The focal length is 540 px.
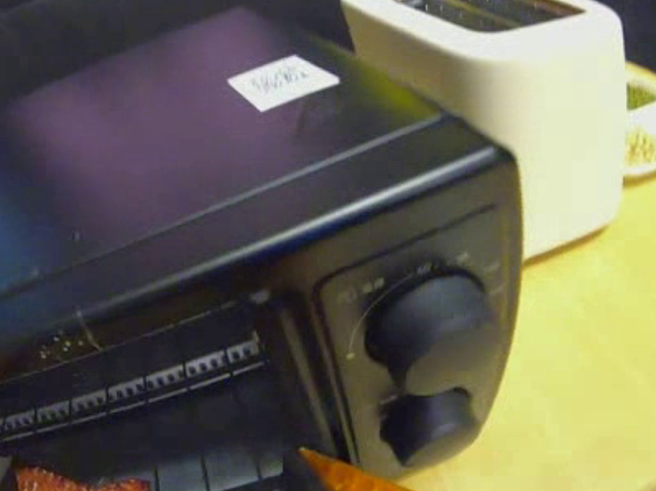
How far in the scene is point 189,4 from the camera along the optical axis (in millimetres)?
563

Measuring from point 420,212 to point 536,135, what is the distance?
0.197 m

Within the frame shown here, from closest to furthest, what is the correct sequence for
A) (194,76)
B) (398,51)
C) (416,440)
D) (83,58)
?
1. (416,440)
2. (194,76)
3. (398,51)
4. (83,58)

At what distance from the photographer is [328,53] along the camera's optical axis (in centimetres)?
18.0

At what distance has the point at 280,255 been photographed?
0.345 ft

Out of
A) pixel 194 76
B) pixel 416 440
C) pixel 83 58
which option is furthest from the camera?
pixel 83 58

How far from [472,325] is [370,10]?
0.287m

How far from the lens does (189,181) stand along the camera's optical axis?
0.425ft

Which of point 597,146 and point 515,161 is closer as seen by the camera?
point 515,161

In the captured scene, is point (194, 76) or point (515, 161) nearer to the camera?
point (515, 161)

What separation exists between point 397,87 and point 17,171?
0.436 ft

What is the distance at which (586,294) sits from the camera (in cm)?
30.5

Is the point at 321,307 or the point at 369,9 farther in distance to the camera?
the point at 369,9

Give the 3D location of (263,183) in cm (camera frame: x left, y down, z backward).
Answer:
(1.4, -1.6, -12.2)

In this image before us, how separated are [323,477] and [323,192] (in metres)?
0.083

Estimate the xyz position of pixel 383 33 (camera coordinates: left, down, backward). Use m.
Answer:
(-0.045, -0.153, -0.325)

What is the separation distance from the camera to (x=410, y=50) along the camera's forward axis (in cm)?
30.3

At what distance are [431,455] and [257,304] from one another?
0.102m

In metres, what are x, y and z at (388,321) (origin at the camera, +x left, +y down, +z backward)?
(-0.015, 0.020, -0.124)

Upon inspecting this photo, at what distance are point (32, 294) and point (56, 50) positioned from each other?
55.8cm

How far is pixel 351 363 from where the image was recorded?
13.5 cm

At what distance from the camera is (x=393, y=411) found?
0.159 meters

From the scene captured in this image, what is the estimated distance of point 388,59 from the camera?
0.343 metres
